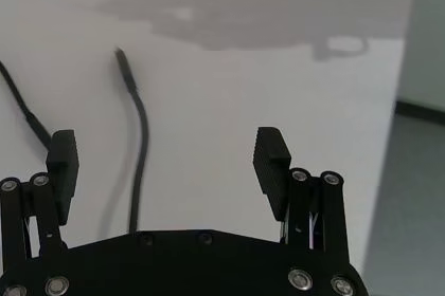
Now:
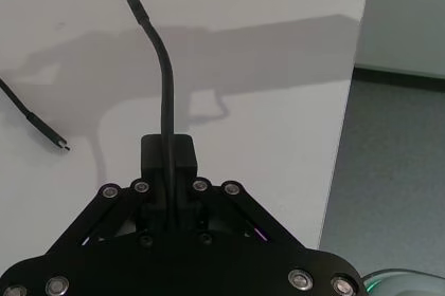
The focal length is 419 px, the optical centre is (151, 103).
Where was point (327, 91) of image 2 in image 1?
[371, 103]
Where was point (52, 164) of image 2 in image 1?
hidden
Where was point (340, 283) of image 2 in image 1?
on the gripper
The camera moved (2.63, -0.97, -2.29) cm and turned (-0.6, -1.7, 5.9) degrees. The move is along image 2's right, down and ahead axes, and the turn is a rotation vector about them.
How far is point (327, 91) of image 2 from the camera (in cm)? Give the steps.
Same point in image 1: (371, 103)
Lens distortion: small
With the camera's turn undone = (371, 103) rotated by (0.6, 1.7, -5.9) degrees = (386, 75)
Parallax in x = 386 - 327 = 59 px
Pixels from centre = 386 - 151 = 235 px
Depth = (focal length × move right - pixels from centre × move ahead) / parallax = (419 × 2.63 - 235 × (-2.29)) / 59 = (1101.97 - (-538.15)) / 59 = 1640.12 / 59 = 27.8 cm
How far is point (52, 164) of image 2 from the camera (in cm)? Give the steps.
Same point in image 1: hidden, so can't triangulate
Depth by eye ≈ 27.4 cm
